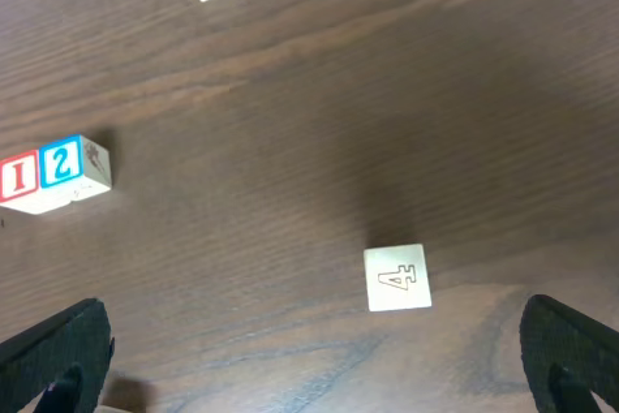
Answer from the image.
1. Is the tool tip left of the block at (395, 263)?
Yes.
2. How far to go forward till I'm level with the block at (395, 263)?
Around 3.9 in to go.
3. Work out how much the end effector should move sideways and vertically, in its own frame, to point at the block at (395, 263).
You'd move 1.7 in to the right and 2.1 in down.
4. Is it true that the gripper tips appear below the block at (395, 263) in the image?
Yes.
